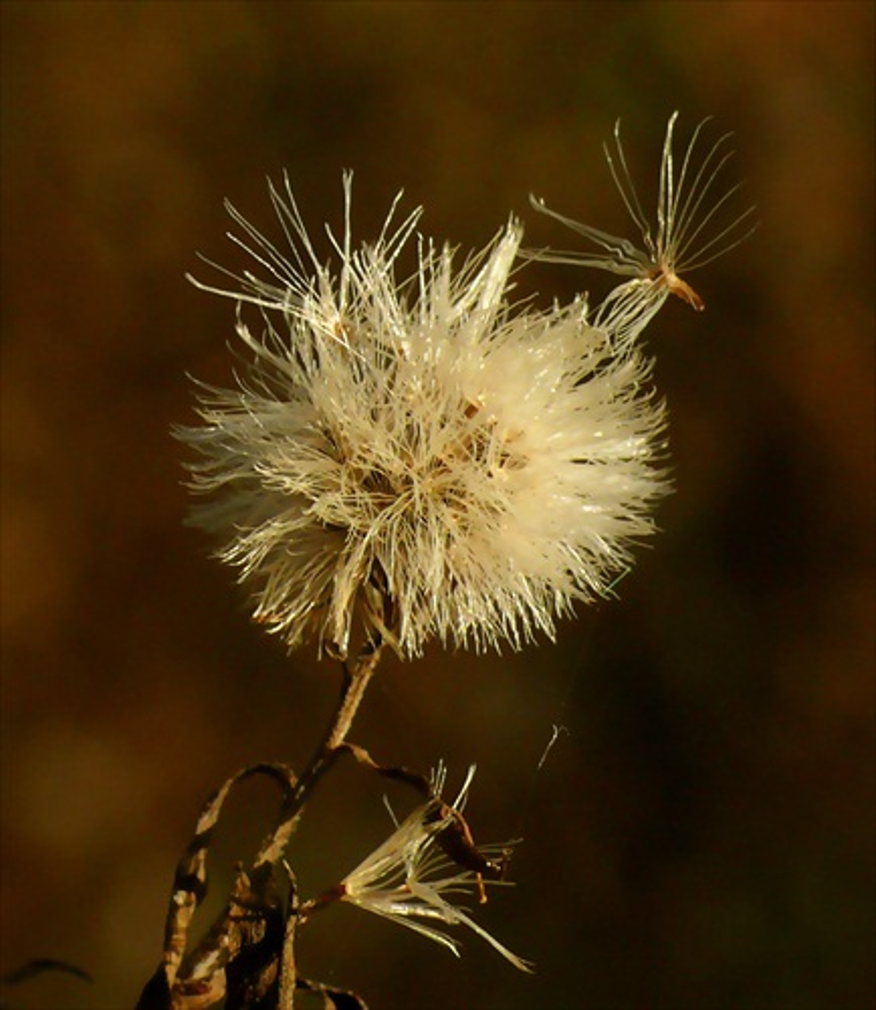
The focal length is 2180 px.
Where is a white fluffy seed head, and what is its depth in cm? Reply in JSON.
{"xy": [424, 445], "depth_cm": 8.7}
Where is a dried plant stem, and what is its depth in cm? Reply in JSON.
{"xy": [340, 720], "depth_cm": 7.9}
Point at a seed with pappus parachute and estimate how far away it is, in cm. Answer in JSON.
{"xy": [671, 221], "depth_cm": 8.8}
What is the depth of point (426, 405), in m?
0.09
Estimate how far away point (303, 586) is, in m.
0.09
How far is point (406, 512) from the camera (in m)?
0.09
